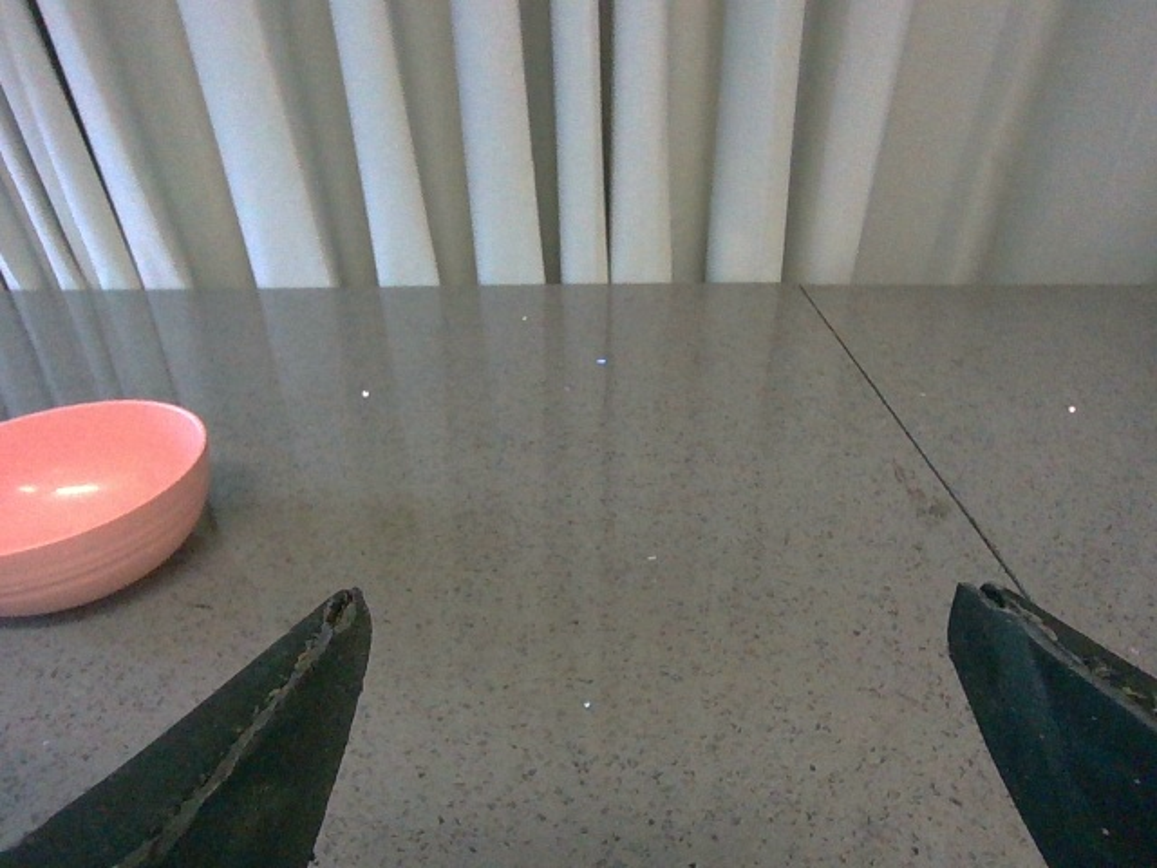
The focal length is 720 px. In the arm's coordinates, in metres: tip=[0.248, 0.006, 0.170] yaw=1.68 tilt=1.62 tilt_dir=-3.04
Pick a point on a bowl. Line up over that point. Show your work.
Bowl: pixel (91, 498)
Where the gripper would land: below the image
Offset right in the image ≈ -0.267 m
Offset up in the image ≈ 0.240 m
Image right, in the arm's axes = (cos(yaw), sin(yaw)) = (cos(1.68), sin(1.68)) = (-0.109, 0.994)
Image up, in the arm's axes = (-sin(yaw), cos(yaw)) = (-0.994, -0.109)
Move = offset right × image right + offset up × image up = -0.267 × (-0.109, 0.994) + 0.240 × (-0.994, -0.109) = (-0.209, -0.292) m
New position = tip + move = (0.248, 0.006) + (-0.209, -0.292) = (0.039, -0.286) m
Distance to move = √((-0.209)² + (-0.292)²) = 0.359 m
Lined up already (within 0.02 m)? 0.359 ≥ 0.02, so no
